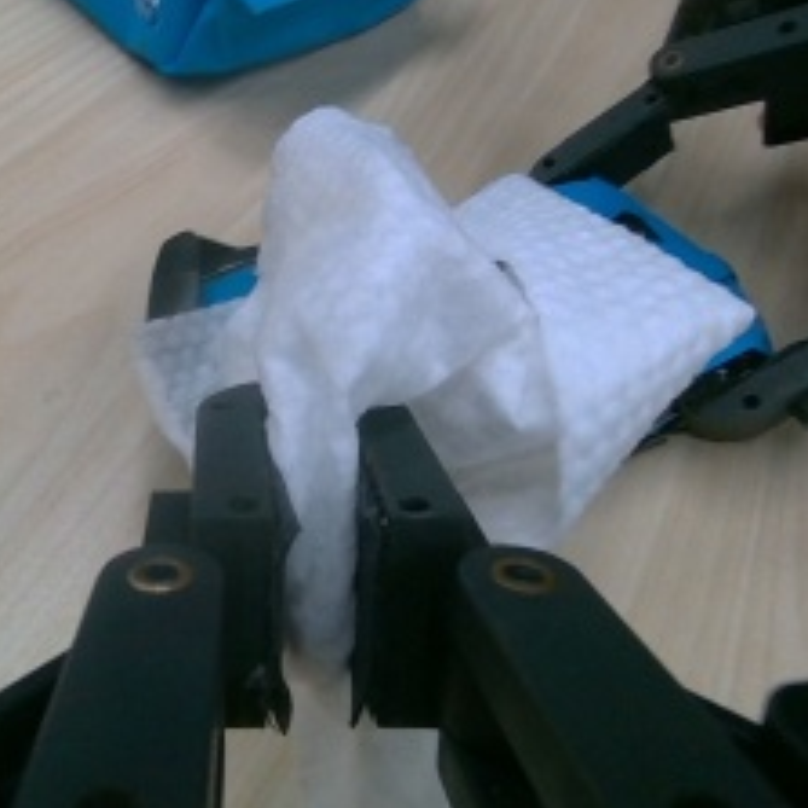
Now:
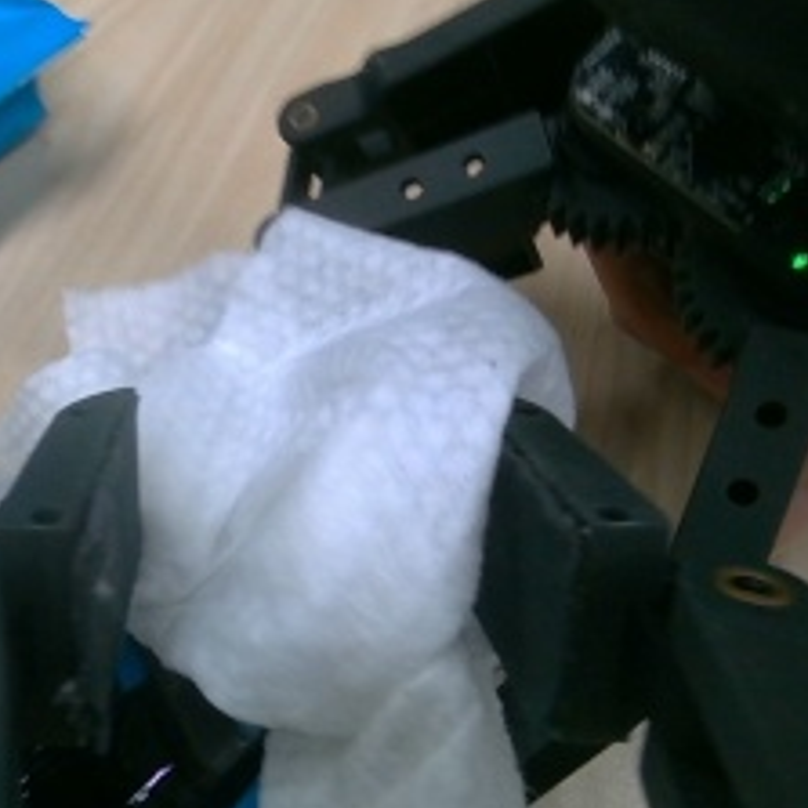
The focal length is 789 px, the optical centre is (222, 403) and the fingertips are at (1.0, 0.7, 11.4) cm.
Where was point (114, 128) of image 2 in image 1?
[467, 12]
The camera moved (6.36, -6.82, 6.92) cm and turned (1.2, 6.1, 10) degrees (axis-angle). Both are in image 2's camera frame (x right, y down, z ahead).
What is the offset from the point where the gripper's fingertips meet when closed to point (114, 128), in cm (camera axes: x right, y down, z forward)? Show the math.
Match in image 1: (467, 12)
Lens distortion: small
With the camera's turn undone = (467, 12) rotated by (-1.2, -6.1, -10) degrees = (309, 13)
Parallax in x = 309 - 114 = 195 px
Pixels from centre = 309 - 222 = 87 px
Depth = (focal length * move right - pixels from centre * move ahead) / parallax = (789 * 6.36 - 87 * 6.92) / 195 = (5018.04 - 602.04) / 195 = 4416 / 195 = 22.6 cm
Right of the camera = (x - centre x) * depth / focal length = (114 - 222) * 22.6 / 789 = -3.1 cm
Down from the camera = (y - centre y) * depth / focal length = (128 - 403) * 22.6 / 789 = -7.9 cm
From the fingertips = (right, down, depth) - fingertips = (-3.1, -7.9, 22.6) - (1.0, 0.7, 11.4) = (-4.1, -8.6, 11.2) cm
Would the fingertips close on that exact spot? no
